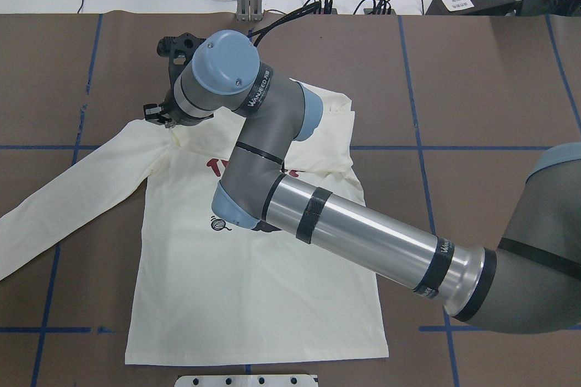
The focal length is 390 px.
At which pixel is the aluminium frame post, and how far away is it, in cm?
(249, 9), 99.3 cm
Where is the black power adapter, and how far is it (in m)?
(441, 5), 1.125 m
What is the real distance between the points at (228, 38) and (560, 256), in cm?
44.4
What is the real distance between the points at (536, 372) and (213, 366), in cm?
61.7
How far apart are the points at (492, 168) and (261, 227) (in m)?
0.555
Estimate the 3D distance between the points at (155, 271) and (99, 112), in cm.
41.9
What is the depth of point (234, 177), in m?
0.538
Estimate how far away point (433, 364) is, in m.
0.738
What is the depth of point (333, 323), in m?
0.762
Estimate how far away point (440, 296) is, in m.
0.468
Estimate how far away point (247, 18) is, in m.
1.020
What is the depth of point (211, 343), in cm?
74.4
